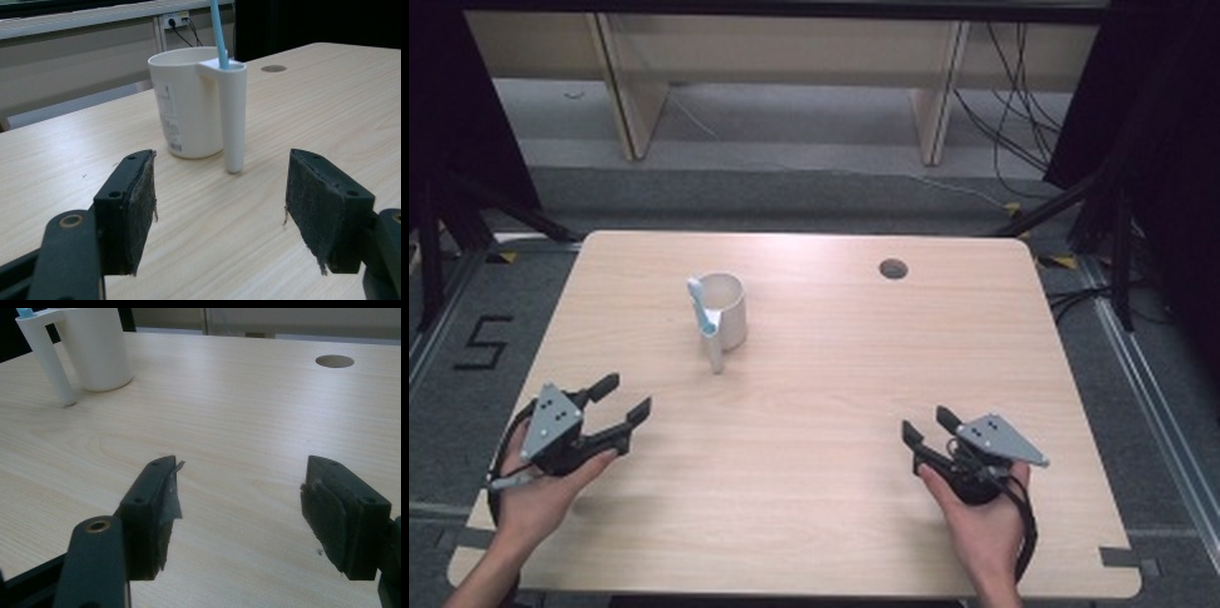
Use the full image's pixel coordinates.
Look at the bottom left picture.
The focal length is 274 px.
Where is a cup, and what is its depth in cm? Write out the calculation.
Position in the image: (95, 346)
Edge pixels: (37, 359), (122, 328)
Apparent size = sqrt((122 - 37)^2 + (359 - 328)^2) = 90 px
True size: about 9.9 cm
Distance from the camera = focal length * true size / apparent size = 274 * 9.9 / 90 = 30.1 cm
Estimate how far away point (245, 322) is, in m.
1.49
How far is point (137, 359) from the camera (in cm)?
43.9
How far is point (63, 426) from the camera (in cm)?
29.3
